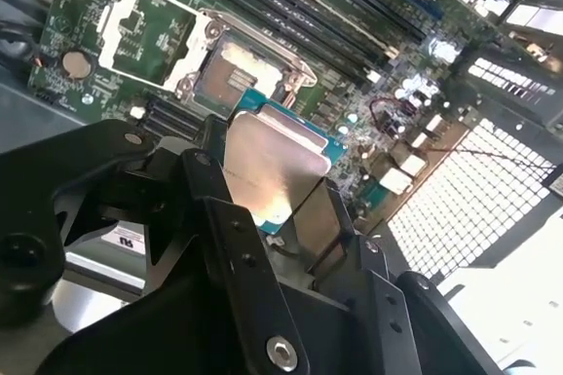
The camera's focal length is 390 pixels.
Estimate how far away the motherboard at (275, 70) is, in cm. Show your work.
True size ≈ 32.4 cm
Opposite edges: (34, 70), (450, 70)
Size in the image = 450 - 34 = 416 px
Depth = focal length · true size / size in the image = 390 · 32.4 / 416 = 30.4 cm
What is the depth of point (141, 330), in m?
0.06
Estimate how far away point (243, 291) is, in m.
0.07
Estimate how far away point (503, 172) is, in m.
0.25
